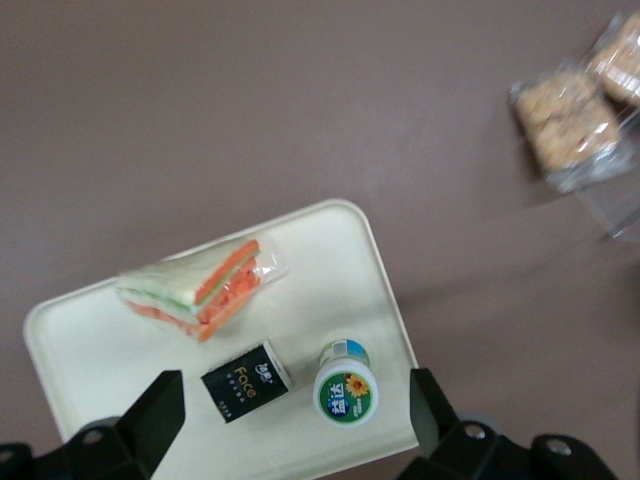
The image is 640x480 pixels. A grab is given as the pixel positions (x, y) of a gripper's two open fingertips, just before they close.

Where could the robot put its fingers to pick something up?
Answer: [[304, 380], [387, 380]]

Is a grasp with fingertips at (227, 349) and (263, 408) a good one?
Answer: Yes

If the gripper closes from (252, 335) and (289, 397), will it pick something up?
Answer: Yes

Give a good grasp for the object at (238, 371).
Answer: [[231, 345], [265, 409]]

